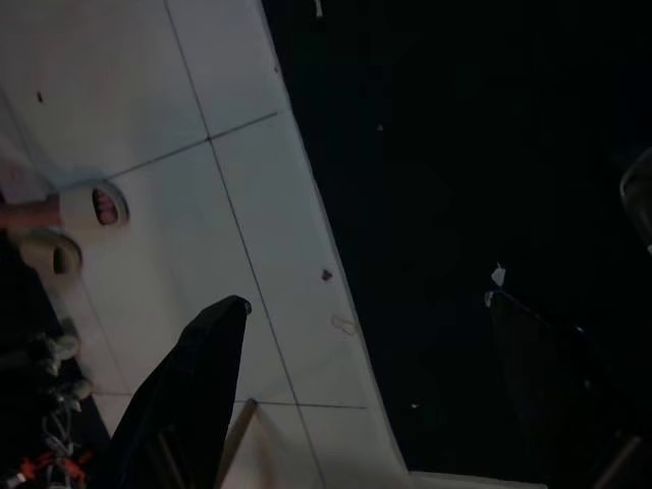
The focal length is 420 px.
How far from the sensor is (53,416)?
3.819ft

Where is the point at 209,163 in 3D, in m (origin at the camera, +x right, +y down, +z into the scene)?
(-0.224, -0.150, 0.781)

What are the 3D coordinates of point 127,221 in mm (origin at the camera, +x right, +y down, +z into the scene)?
(-444, -48, 916)

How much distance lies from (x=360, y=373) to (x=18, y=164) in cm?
95.2

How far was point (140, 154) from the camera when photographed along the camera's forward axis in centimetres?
84.6

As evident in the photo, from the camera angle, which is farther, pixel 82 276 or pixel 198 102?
pixel 82 276

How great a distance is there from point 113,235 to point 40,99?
1.095ft

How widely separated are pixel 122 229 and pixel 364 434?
0.680 m

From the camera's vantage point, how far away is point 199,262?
2.838 feet

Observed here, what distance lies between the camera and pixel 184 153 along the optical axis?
800 millimetres

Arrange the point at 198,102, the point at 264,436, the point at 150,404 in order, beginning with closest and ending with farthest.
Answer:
the point at 150,404 < the point at 198,102 < the point at 264,436

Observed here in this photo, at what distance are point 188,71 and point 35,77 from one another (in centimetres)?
42.1

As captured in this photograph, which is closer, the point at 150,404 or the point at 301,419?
the point at 150,404

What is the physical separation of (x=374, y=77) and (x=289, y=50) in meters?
0.145

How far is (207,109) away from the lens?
74.4 cm

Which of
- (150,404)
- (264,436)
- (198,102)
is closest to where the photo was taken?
(150,404)

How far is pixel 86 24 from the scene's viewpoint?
811 mm

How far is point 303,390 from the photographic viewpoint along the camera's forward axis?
0.857 m

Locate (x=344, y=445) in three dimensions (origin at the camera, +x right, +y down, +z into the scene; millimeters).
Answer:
(33, 418, 857)

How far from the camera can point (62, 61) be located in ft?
2.805

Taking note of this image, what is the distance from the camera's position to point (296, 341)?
81.9 centimetres

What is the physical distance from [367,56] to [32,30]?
0.758 meters

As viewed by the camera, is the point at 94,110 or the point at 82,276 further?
the point at 82,276
